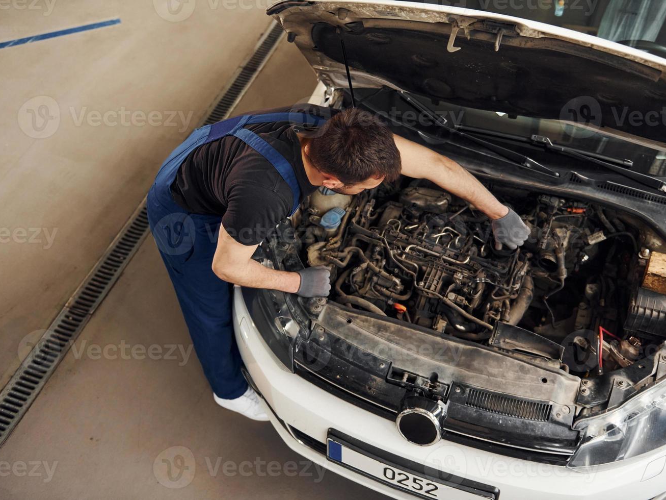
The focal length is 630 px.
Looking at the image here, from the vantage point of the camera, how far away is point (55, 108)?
4.24 m

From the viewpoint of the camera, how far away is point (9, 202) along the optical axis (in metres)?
3.76

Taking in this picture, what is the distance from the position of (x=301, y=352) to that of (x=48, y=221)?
216cm

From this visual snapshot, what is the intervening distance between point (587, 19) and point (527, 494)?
1.74 meters

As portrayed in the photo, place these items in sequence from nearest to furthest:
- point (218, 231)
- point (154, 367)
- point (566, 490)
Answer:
1. point (566, 490)
2. point (218, 231)
3. point (154, 367)

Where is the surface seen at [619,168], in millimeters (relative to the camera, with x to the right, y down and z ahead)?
(1114, -317, 2411)

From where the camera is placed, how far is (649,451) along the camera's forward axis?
2.02m

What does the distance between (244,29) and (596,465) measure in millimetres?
3949

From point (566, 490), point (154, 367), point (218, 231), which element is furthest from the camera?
point (154, 367)

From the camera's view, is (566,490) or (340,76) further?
(340,76)

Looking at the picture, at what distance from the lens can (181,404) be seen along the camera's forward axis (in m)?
3.04

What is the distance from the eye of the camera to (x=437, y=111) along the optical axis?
2.68 m

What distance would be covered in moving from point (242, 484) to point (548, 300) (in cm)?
158

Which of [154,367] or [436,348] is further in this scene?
[154,367]

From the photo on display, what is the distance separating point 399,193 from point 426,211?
168 mm

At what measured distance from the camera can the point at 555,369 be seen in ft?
7.01

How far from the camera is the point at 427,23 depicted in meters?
2.13

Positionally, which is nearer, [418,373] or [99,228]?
[418,373]

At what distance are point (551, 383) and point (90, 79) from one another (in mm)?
3725

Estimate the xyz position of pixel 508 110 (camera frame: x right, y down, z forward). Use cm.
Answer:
(70, -56, 248)

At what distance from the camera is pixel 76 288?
3440 mm

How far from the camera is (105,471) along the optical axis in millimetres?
2839

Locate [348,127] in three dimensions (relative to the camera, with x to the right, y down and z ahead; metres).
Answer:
(0.05, -0.39, 2.00)
